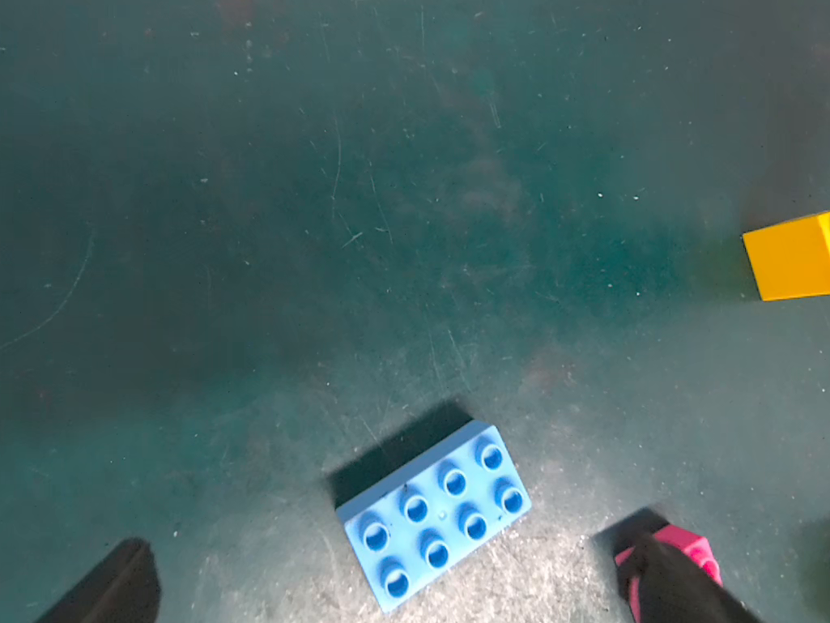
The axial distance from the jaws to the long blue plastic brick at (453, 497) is 7.0cm.
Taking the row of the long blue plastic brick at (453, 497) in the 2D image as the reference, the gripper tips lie below it.
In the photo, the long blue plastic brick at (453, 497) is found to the right of the gripper.
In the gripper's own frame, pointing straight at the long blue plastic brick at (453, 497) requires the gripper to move down.
